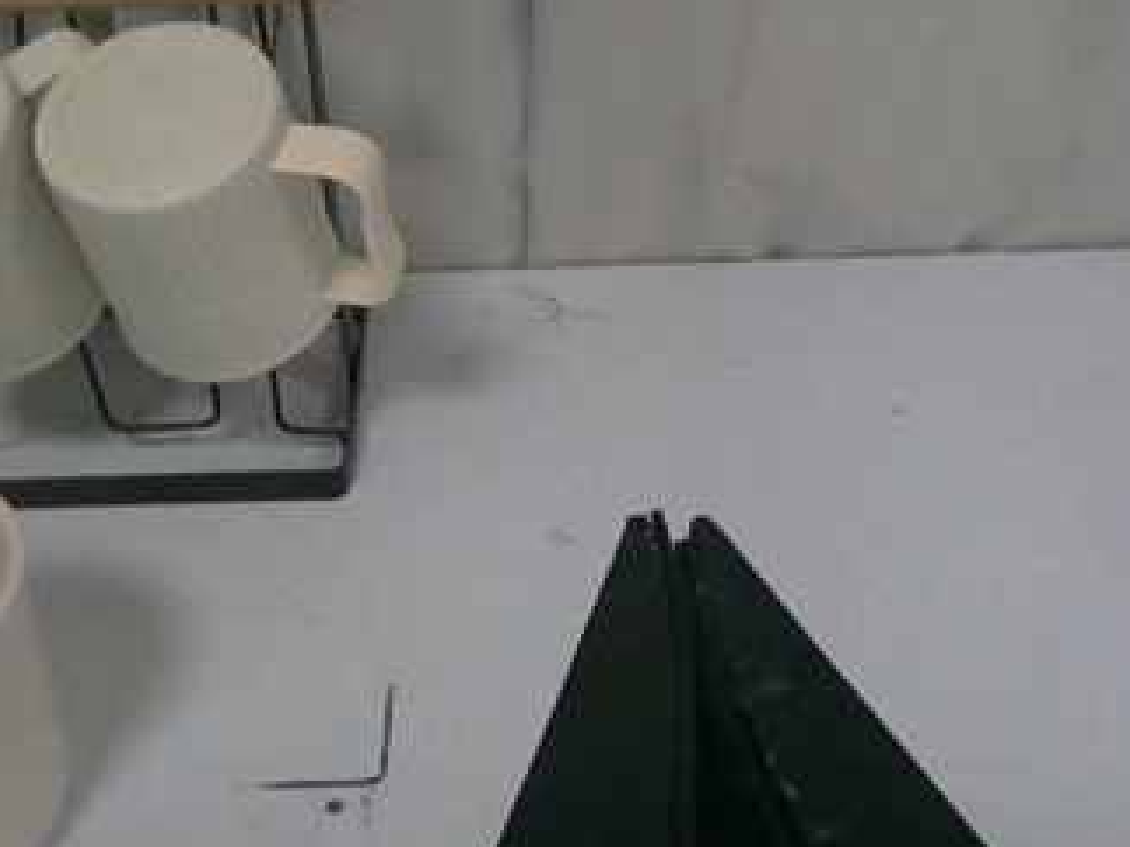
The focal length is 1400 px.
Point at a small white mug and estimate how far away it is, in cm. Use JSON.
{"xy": [187, 176], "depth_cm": 40.6}
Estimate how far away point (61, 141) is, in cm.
41.8
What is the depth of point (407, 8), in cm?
54.7
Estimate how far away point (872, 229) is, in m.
0.630
